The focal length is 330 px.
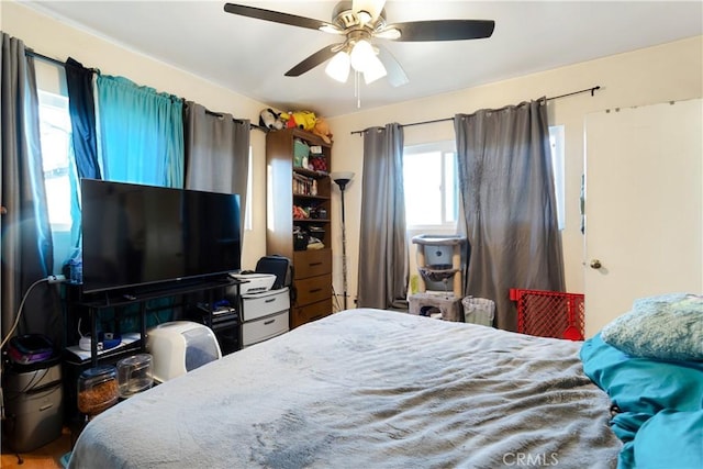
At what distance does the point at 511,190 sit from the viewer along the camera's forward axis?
2840 mm

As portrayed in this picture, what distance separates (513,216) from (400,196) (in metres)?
1.08

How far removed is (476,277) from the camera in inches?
117

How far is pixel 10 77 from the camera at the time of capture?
1773 millimetres

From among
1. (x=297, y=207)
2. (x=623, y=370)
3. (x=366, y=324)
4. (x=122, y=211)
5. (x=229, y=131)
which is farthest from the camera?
(x=297, y=207)

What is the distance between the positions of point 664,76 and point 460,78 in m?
1.44

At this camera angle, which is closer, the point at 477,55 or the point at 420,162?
the point at 477,55

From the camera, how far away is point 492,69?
2.75 meters

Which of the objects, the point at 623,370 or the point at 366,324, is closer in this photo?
the point at 623,370

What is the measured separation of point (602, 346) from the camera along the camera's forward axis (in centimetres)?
110

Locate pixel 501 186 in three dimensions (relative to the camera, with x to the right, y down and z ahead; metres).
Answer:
(1.33, -0.43, 2.88)

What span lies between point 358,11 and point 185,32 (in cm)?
134

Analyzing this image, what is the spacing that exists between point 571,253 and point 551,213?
1.26ft

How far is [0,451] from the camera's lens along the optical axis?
173cm

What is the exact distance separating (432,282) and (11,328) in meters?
3.03

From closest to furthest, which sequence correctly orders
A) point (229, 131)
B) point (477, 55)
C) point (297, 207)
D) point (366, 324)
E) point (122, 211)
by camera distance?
1. point (366, 324)
2. point (122, 211)
3. point (477, 55)
4. point (229, 131)
5. point (297, 207)

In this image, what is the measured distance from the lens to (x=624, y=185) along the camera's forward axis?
89.4 inches

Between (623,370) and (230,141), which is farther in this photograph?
(230,141)

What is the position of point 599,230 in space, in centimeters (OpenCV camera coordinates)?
(178, -3, 235)

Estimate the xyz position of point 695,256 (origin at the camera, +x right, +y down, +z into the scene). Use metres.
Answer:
(2.18, 0.14, 2.07)

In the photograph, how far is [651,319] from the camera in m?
0.92

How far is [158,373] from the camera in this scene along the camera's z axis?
2.08m

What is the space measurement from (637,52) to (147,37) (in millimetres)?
3584
